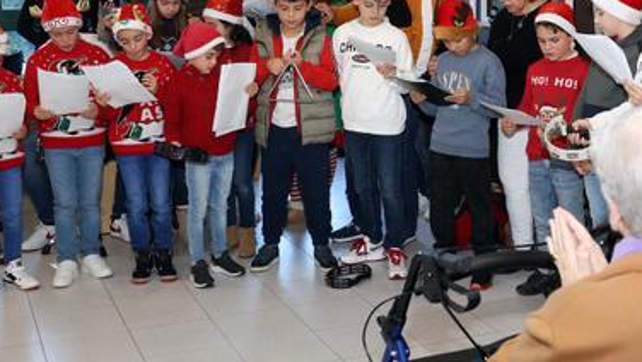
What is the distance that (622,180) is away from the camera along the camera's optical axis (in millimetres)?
1665

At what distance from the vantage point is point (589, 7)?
5.76 meters

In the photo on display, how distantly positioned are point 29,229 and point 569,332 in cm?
520

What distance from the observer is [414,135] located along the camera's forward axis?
5600 mm

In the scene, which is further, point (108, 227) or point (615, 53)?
point (108, 227)

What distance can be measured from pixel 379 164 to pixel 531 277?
93 cm

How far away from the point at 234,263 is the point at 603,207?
1896 millimetres

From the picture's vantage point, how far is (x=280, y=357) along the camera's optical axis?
414 cm

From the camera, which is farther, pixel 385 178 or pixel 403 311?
pixel 385 178

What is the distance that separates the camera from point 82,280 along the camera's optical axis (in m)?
5.24

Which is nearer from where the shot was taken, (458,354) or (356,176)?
(458,354)

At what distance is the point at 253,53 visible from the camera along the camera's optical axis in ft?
16.6

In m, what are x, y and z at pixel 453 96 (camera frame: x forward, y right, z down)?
(4.62, 0.61, -0.39)

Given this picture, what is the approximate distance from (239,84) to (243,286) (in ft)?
3.25

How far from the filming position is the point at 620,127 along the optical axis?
171cm

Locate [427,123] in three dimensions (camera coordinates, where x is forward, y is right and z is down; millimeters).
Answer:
(5611, 594, -317)

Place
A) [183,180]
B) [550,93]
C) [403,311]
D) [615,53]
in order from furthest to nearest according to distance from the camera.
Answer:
1. [183,180]
2. [550,93]
3. [615,53]
4. [403,311]

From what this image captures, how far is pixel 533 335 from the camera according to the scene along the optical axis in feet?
5.27

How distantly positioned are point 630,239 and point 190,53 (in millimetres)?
3393

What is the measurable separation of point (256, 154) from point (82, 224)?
115 centimetres

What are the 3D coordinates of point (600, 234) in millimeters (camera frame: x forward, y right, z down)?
(2899, 813, 158)

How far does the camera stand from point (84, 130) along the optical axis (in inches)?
194

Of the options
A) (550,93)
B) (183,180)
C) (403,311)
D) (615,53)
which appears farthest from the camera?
(183,180)
